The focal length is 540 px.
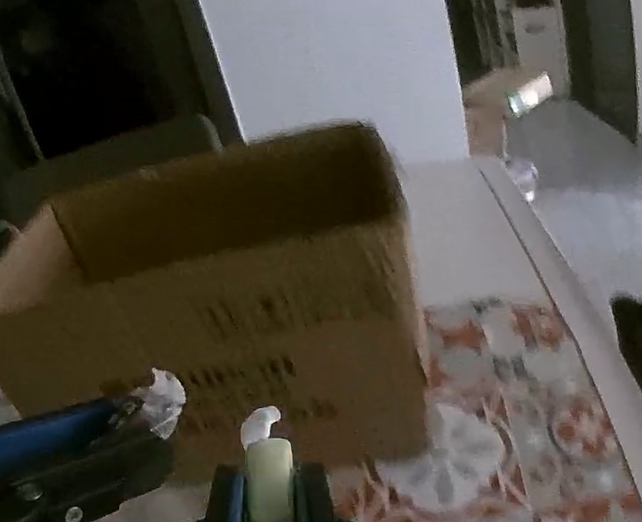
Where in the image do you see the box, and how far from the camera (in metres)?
(223,309), 0.231 metres

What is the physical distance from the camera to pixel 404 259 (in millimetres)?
223

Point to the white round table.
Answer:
(565, 257)

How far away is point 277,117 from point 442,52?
473mm

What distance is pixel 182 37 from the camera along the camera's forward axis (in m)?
1.406

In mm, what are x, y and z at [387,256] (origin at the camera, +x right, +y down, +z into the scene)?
(27, -2, 220)

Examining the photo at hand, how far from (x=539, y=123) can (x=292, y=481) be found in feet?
10.386

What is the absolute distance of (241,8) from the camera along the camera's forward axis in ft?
4.132

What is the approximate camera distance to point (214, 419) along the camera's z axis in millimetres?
269

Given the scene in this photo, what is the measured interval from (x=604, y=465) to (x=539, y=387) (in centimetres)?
7.1

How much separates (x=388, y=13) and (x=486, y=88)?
752mm

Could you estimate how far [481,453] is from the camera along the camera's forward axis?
28.5cm

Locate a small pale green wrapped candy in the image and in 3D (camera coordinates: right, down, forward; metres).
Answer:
(267, 496), at (-0.011, 0.049, 0.106)

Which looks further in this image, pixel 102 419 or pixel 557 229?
pixel 557 229

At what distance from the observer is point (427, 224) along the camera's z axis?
0.528 m

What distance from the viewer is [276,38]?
1.304 metres

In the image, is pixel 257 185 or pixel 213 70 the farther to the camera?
pixel 213 70

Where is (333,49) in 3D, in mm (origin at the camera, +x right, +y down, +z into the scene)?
(40, -546, 1318)

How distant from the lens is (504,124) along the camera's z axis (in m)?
1.819

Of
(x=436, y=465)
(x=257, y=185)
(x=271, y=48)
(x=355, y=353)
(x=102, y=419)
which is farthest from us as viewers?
(x=271, y=48)
